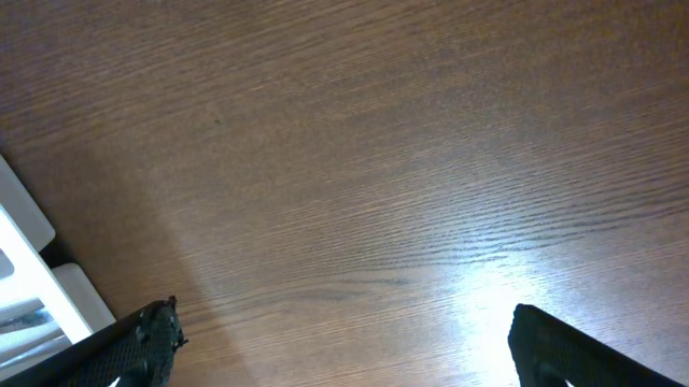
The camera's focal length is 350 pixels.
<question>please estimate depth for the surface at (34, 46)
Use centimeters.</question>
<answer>I'd estimate 22.6 centimeters.</answer>
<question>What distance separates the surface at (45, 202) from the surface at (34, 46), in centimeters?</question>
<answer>The distance is about 11.0 centimeters.</answer>
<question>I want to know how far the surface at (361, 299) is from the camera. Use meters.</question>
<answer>Depth: 0.277 meters.</answer>
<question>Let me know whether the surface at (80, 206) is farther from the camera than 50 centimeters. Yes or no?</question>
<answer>no</answer>
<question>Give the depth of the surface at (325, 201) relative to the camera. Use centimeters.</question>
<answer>Roughly 25.3 centimeters from the viewpoint.</answer>
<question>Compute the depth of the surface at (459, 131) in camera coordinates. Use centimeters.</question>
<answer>Its depth is about 23.6 centimeters.</answer>
